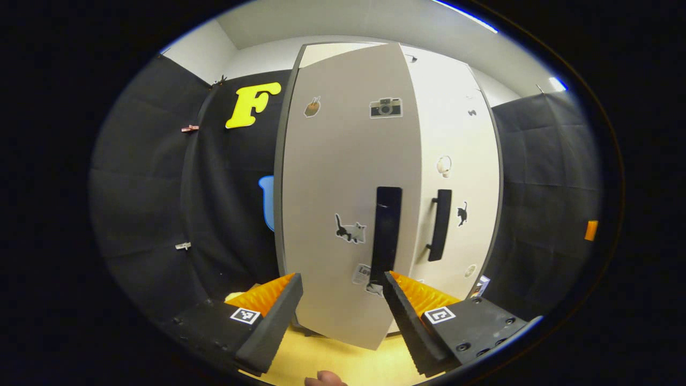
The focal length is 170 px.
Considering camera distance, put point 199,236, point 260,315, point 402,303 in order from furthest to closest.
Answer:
1. point 199,236
2. point 402,303
3. point 260,315

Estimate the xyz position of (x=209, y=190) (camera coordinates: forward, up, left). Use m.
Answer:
(0.711, 0.026, 0.699)

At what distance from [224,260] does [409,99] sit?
1096mm

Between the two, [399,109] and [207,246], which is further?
[207,246]

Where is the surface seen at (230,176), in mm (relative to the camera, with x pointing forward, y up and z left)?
(746, 103, 577)

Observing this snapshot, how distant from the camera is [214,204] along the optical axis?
0.719m

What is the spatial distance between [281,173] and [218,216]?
26.72 inches

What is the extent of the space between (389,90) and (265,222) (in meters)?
0.802

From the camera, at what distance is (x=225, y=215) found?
28.82 inches

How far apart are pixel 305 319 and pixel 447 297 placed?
16.67 inches

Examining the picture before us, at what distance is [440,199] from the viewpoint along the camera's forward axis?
8.46 inches

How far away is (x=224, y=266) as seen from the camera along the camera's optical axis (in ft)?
2.394

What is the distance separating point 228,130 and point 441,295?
1.058 m

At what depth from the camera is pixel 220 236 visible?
2.411ft

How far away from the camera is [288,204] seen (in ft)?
1.072

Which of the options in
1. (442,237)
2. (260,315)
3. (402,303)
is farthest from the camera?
(442,237)

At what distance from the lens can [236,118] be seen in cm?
72.4

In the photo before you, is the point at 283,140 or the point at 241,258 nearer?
the point at 283,140

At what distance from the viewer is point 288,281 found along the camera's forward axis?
12.7cm

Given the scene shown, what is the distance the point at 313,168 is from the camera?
0.298 meters

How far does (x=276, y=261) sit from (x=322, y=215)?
2.279 feet

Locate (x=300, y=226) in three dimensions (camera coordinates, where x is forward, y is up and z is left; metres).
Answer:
(0.315, -0.070, 0.079)
